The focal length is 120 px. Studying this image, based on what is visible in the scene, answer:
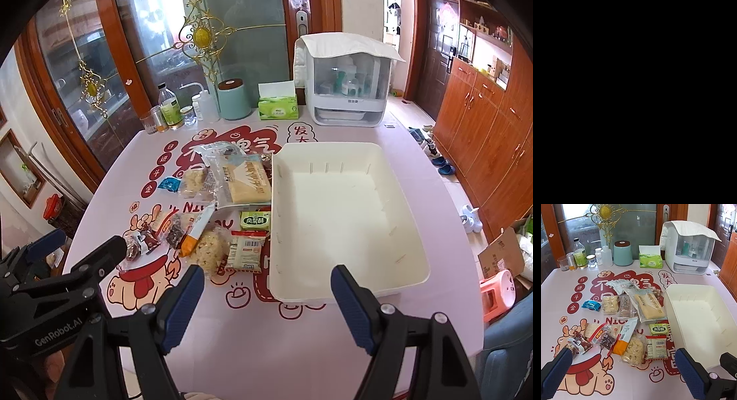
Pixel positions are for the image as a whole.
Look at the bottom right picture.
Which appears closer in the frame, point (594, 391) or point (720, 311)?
point (594, 391)

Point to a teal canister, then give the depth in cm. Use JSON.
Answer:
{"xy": [623, 252], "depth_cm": 63.2}

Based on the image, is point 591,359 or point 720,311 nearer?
point 591,359

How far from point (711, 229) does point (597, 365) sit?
3.564m

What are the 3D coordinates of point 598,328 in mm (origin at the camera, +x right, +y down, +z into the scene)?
(-126, 81, 360)

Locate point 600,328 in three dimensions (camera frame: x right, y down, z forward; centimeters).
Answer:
(-11.6, 8.1, 35.8)

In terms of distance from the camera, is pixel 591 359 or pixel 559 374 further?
pixel 591 359

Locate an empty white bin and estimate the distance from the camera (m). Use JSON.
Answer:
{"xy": [702, 322], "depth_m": 0.434}

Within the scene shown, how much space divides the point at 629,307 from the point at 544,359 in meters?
0.350

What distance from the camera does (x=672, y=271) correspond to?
0.680 m

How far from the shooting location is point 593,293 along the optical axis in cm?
52.1

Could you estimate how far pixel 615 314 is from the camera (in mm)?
441

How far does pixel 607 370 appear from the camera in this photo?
0.298 metres

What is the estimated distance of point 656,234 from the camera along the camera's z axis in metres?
0.677

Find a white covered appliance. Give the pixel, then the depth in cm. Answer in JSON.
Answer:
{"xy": [689, 248], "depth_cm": 57.1}

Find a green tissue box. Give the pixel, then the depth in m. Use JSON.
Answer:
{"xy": [650, 260], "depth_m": 0.655}

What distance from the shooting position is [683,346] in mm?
290

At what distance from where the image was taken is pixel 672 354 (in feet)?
1.134

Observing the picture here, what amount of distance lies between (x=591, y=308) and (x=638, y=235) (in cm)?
53.6

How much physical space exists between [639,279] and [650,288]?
8.4 centimetres

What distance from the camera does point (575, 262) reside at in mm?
643
